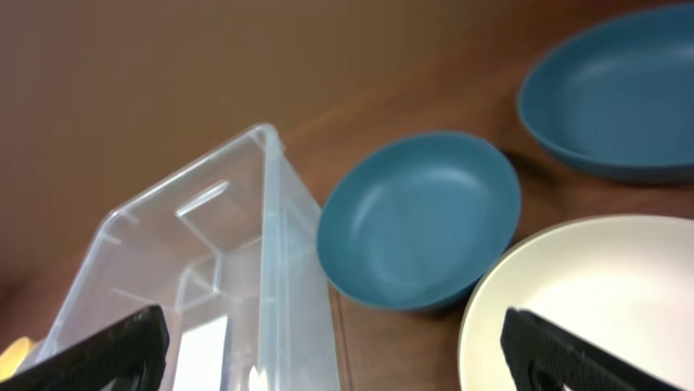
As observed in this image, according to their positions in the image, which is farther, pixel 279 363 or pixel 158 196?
pixel 158 196

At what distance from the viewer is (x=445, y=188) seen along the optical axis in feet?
1.256

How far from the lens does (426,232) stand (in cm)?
36.2

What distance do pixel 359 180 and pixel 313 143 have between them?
7.39 inches

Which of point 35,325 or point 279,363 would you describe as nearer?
point 279,363

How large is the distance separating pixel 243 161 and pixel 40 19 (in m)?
0.375

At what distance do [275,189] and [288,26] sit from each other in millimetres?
330

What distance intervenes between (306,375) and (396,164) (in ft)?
0.801

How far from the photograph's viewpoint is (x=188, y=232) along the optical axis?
0.484 meters

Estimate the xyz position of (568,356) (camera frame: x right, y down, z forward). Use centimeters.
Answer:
(4.5, 3.2, 7.0)

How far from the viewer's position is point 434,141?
1.255ft

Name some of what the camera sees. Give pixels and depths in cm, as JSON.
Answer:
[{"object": "cream plate", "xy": [591, 299], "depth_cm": 25.6}]

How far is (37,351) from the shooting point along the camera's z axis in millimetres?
457

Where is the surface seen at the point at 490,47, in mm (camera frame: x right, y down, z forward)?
(209, -209, 497)

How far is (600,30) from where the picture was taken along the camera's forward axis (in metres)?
0.353

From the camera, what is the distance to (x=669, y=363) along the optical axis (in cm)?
21.6

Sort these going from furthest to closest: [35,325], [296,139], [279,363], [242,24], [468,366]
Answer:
[35,325]
[296,139]
[242,24]
[468,366]
[279,363]

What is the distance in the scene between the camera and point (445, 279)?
322mm
